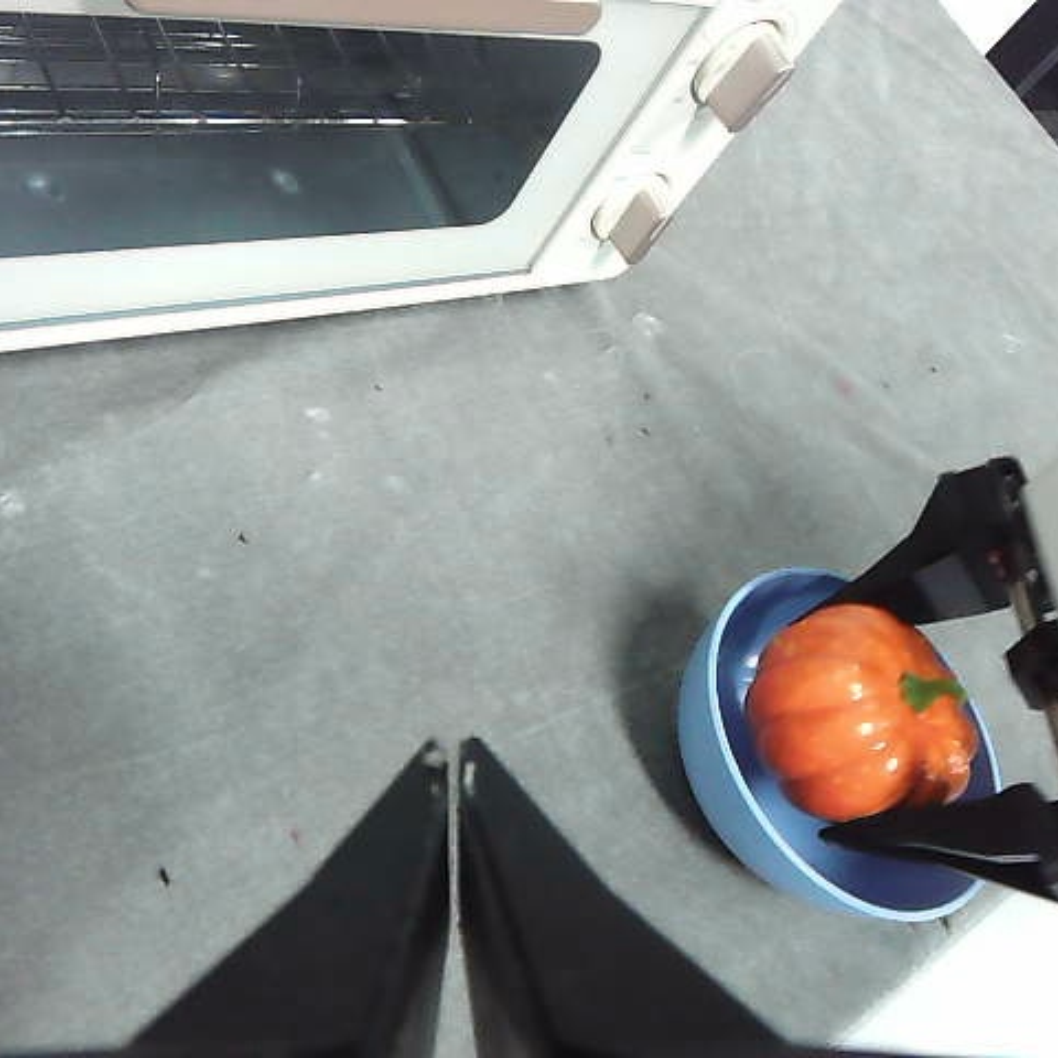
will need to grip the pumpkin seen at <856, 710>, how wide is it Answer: Around 2.9 inches
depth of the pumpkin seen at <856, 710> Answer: Around 13.7 inches
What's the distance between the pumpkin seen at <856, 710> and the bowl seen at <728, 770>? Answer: Around 1.9 inches
